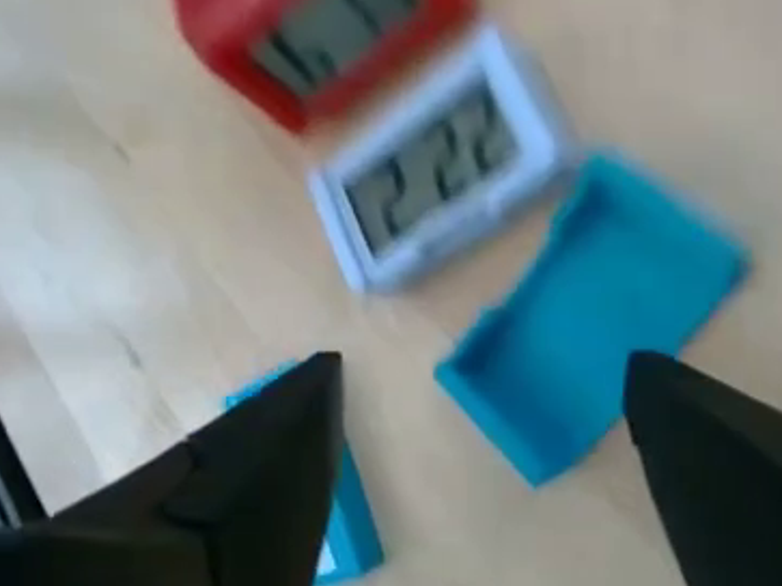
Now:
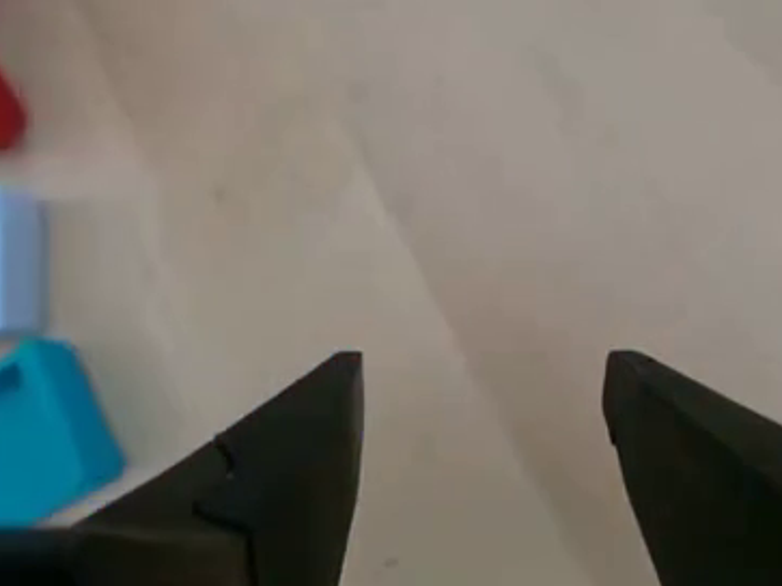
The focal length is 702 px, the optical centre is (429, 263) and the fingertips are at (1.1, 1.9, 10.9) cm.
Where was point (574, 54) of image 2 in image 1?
out of view
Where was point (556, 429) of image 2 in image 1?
out of view
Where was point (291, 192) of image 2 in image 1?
out of view
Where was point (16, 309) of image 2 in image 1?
[558, 139]
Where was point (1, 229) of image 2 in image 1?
[512, 65]
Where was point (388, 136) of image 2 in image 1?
out of view
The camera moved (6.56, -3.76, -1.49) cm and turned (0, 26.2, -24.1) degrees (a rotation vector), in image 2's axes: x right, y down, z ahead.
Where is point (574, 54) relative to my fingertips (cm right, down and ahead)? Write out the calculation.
Same point in image 1: out of view, so can't triangulate
Depth by eye ≈ 16.7 cm
Right of the camera = (x - centre x) · depth / focal length = (574 - 429) · 16.7 / 702 = 3.4 cm
Down from the camera = (y - centre y) · depth / focal length = (54 - 263) · 16.7 / 702 = -5.0 cm
Offset = (right, down, depth) - fingertips = (3.4, -5.0, 16.7) - (1.1, 1.9, 10.9) = (2.3, -6.9, 5.8) cm
Is that point where the fingertips would close? no
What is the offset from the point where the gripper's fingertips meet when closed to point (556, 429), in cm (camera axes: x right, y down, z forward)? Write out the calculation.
Same point in image 1: out of view, so can't triangulate
Depth by eye ≈ 15.3 cm
Right of the camera = (x - centre x) · depth / focal length = (556 - 429) · 15.3 / 702 = 2.8 cm
Down from the camera = (y - centre y) · depth / focal length = (429 - 263) · 15.3 / 702 = 3.6 cm
Offset = (right, down, depth) - fingertips = (2.8, 3.6, 15.3) - (1.1, 1.9, 10.9) = (1.7, 1.7, 4.4) cm
Is that point where the fingertips would close? no
